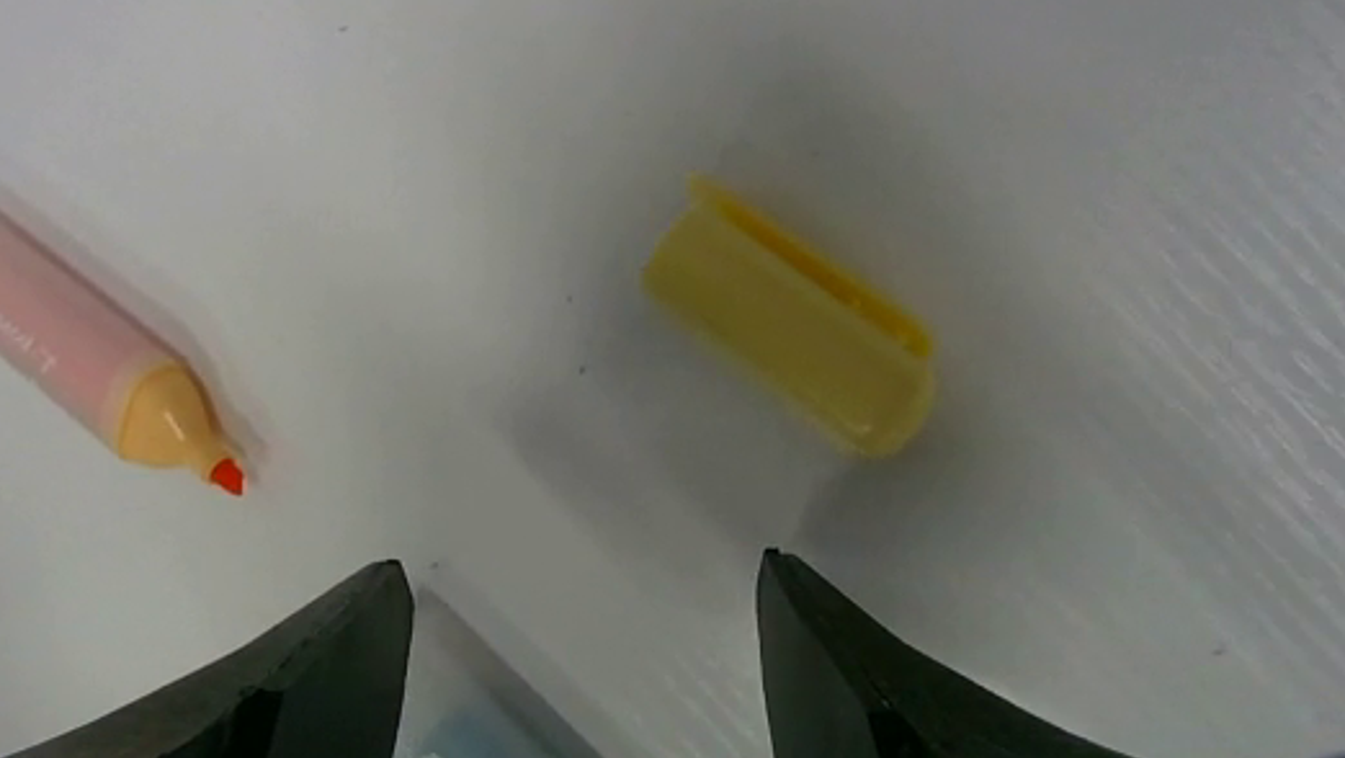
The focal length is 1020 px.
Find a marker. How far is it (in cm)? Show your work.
Position in the image: (60, 333)
Endpoints: (34, 381), (105, 296)
Size in the image = √((105 − 34)² + (381 − 296)²) = 111 px
True size ≈ 2.2 cm
Distance = focal length × true size / size in the image = 1020 × 2.2 / 111 = 20.2 cm
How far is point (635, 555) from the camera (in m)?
0.17
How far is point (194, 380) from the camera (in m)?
0.20
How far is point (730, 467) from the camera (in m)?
0.16
